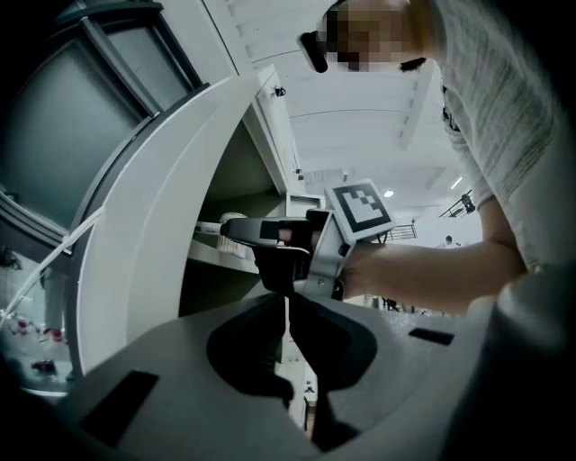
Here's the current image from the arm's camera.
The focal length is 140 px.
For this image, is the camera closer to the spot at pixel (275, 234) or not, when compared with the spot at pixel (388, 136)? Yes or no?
Yes.
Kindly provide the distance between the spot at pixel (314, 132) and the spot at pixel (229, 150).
176.8 cm.
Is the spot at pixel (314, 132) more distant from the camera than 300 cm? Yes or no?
No.
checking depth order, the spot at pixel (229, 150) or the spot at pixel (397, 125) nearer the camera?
The spot at pixel (229, 150).
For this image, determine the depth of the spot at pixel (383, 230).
11.0 cm.
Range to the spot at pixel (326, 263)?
11.2 cm.
